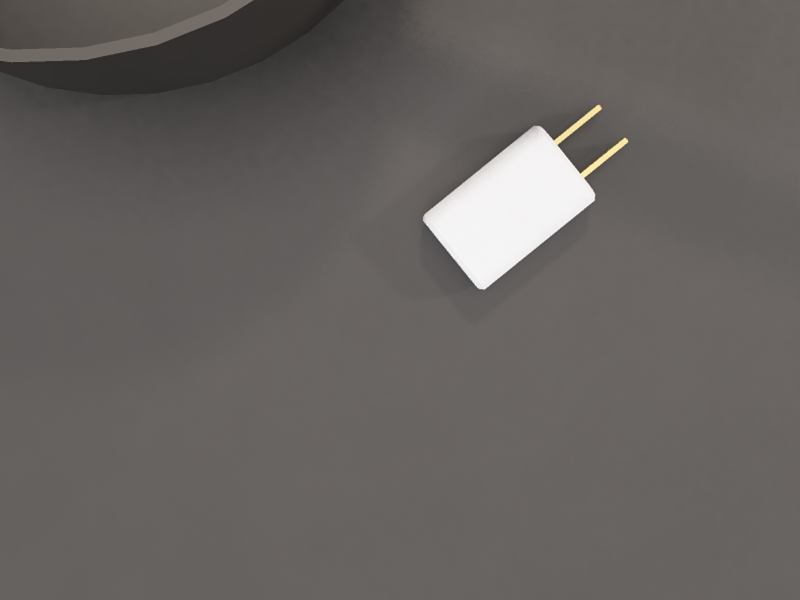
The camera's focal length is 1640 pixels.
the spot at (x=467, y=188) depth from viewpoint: 48.6 centimeters
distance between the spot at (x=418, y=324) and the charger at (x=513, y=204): 4.9 centimeters
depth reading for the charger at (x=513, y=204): 48.5 centimeters
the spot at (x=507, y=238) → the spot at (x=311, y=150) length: 6.7 centimeters
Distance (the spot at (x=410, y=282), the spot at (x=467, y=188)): 3.7 centimeters
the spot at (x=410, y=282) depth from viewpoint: 50.4 centimeters
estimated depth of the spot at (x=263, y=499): 50.6 centimeters
